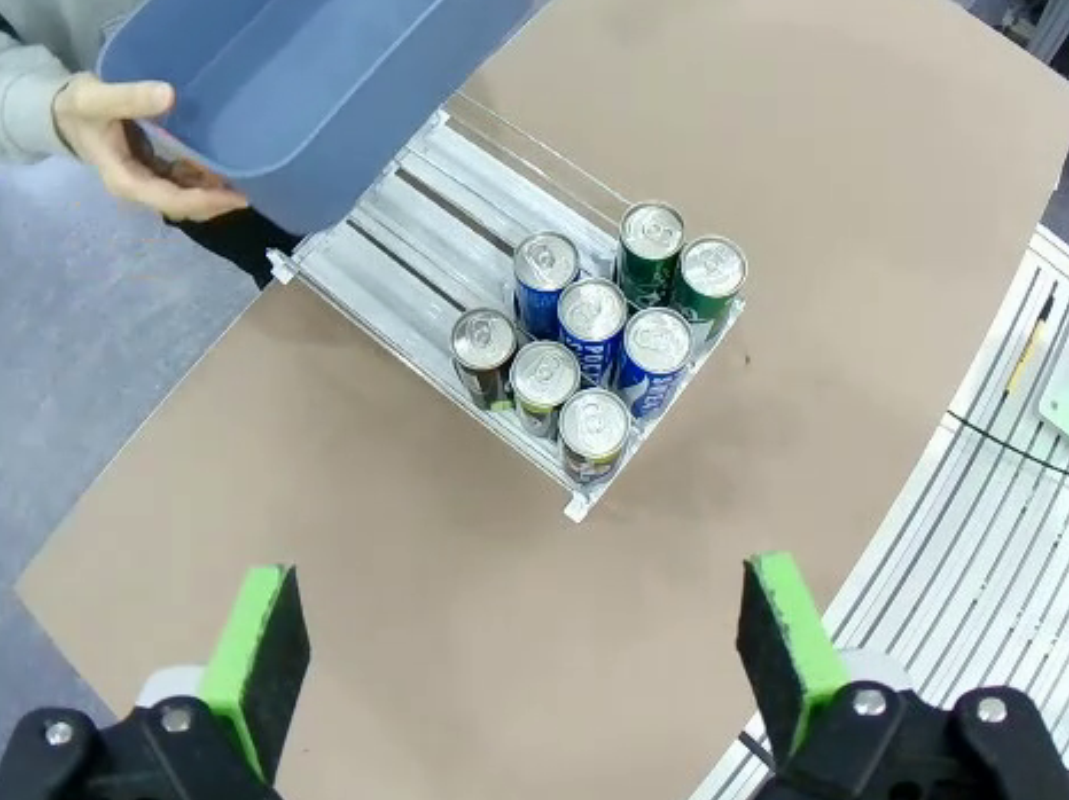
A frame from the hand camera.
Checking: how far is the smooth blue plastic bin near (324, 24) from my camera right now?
62.5cm
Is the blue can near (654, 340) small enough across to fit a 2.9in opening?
yes
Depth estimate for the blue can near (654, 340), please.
59.6cm
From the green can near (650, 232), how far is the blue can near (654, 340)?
8.9cm
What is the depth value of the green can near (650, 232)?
62.9cm
